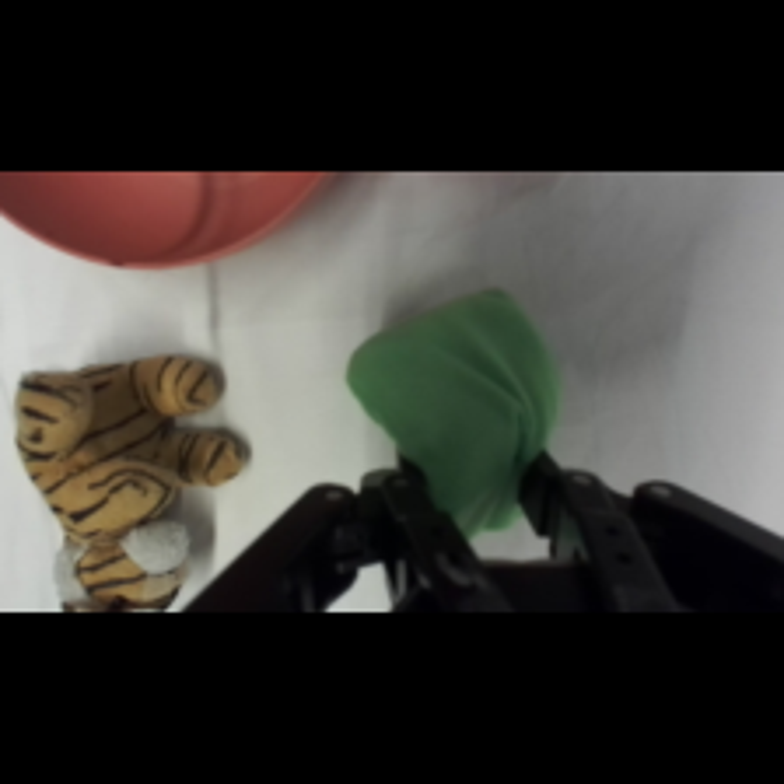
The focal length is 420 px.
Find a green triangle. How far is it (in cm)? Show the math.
Position in the image: (463, 411)
Endpoints: (411, 319), (525, 466)
Apparent span = sqrt((525 - 411)**2 + (466 - 319)**2) = 186 px
Actual span ~ 6.4 cm
Distance = focal length * actual span / apparent span = 420 * 6.4 / 186 = 14.5 cm
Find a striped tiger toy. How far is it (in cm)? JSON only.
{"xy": [124, 460], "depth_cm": 18.2}
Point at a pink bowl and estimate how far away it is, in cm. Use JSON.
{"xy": [148, 215], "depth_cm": 18.6}
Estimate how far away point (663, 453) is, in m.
0.207
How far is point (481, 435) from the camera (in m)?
0.139
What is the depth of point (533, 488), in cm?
13.8
